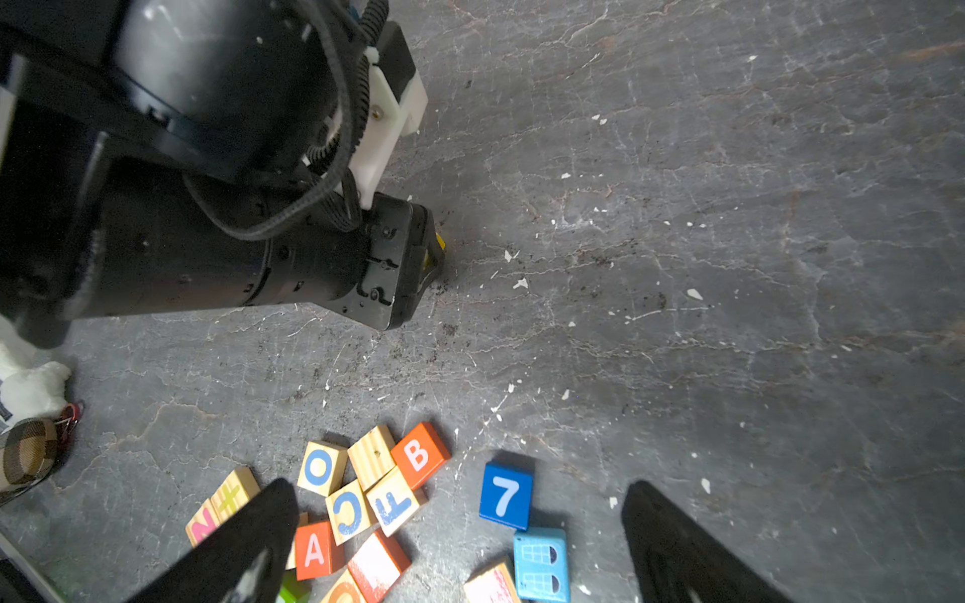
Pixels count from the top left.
Question: How wide is the plain wooden block located at (370, 453), for grasping purposes? (Unit: mm) Tell me briefly.
Answer: The plain wooden block located at (370, 453) measures 34 millimetres across.

Question: Depth reading at the plain wooden block located at (370, 453)? (Unit: mm) Use a full sentence.
Answer: The z-distance from the camera to the plain wooden block located at (370, 453) is 240 millimetres.

Question: Give the depth of the blue cube located at (541, 566) relative to the camera. (Unit: mm) Use a full sentence.
Answer: The image puts the blue cube located at (541, 566) at a depth of 186 millimetres.

